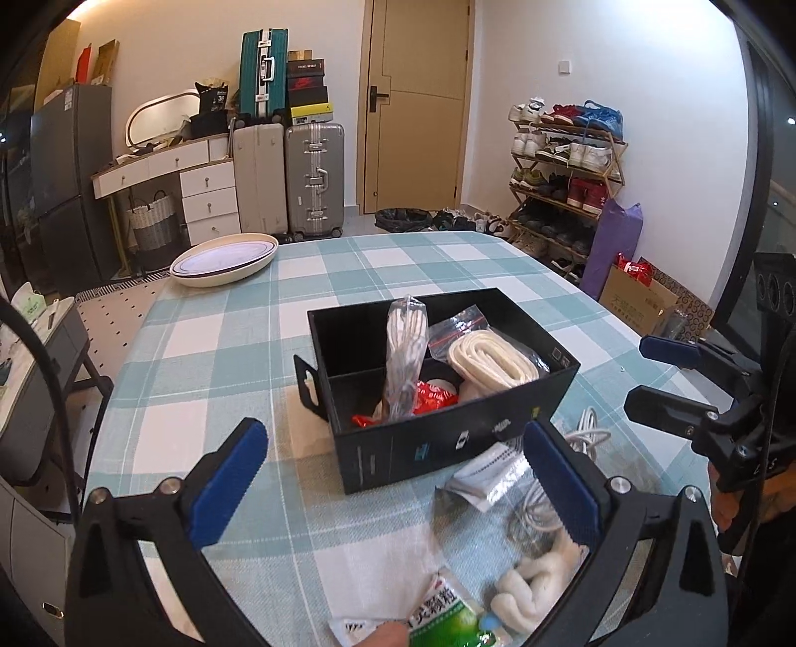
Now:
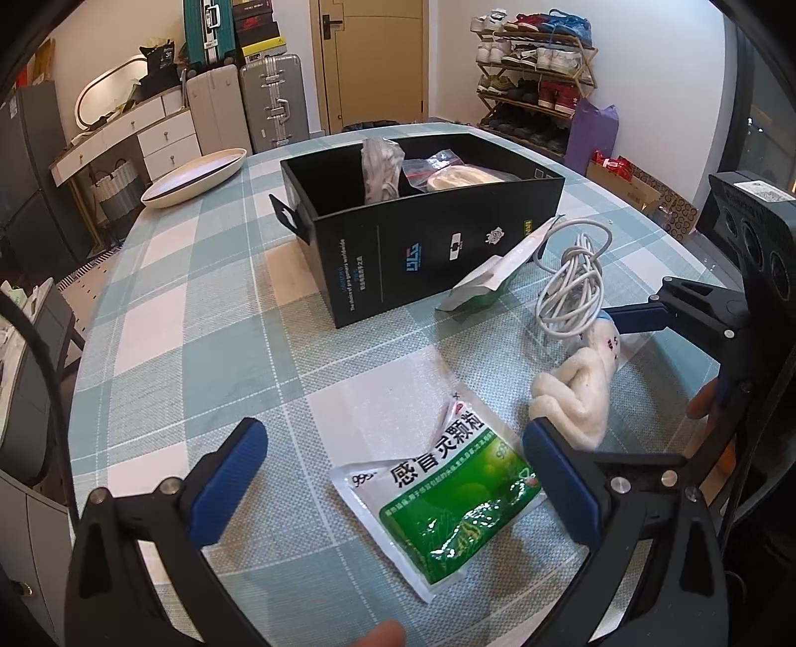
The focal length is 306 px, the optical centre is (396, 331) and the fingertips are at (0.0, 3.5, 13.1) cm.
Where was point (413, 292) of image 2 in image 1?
[419, 469]
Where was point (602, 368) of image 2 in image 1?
[562, 572]
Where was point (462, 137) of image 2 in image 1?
[490, 292]
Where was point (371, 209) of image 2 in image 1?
[388, 426]
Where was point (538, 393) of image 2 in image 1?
[502, 591]
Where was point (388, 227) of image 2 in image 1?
[402, 433]
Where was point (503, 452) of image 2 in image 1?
[468, 619]
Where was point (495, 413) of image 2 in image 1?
[467, 591]
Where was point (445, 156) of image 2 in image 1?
[470, 315]
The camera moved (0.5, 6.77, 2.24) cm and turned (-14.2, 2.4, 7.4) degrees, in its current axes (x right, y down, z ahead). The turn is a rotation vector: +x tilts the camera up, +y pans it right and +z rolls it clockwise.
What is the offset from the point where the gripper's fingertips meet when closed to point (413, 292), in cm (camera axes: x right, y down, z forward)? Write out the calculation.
Match in image 1: (419, 469)
Lens distortion: too large to triangulate
Estimated depth ≈ 19.0 cm
Right of the camera = (x - centre x) · depth / focal length = (413 - 396) · 19.0 / 306 = 1.1 cm
Down from the camera = (y - centre y) · depth / focal length = (292 - 331) · 19.0 / 306 = -2.4 cm
Offset = (right, down, depth) - fingertips = (1.1, -2.4, 19.0) - (0.0, 3.5, 13.1) = (1.1, -5.9, 5.9) cm
Would closing now pinch that exact spot? no
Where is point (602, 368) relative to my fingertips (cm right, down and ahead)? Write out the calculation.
Match in image 1: (562, 572)
Lens distortion: too large to triangulate
Estimated depth ≈ 12.1 cm
Right of the camera ≈ 9.8 cm
Down from the camera ≈ 1.8 cm
Offset = (right, down, depth) - fingertips = (9.8, 1.8, 12.1) - (0.0, 3.5, 13.1) = (9.8, -1.7, -1.0) cm
Would closing now pinch that exact spot? no
